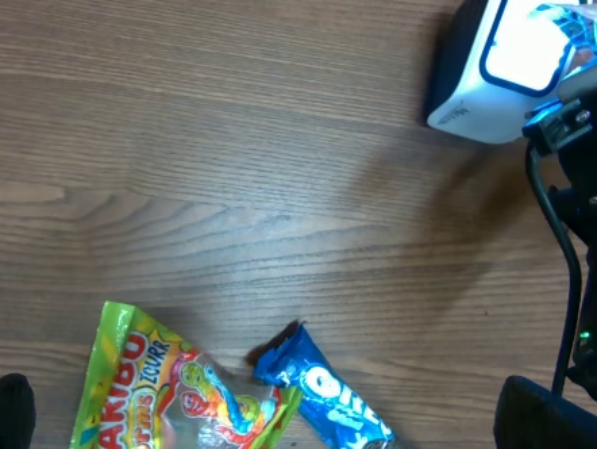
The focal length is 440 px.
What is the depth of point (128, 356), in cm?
34.2
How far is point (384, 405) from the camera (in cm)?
39.4
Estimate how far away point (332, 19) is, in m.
0.397
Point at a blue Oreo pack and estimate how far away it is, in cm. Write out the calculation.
Position in the image: (354, 432)
Edges: (324, 440), (365, 403)
Size in the image = √((365 − 324)² + (440 − 403)²) = 55 px
Physical size ≈ 4.6 cm
Distance from the camera = focal length × physical size ÷ size in the image = 440 × 4.6 ÷ 55 = 36.8 cm
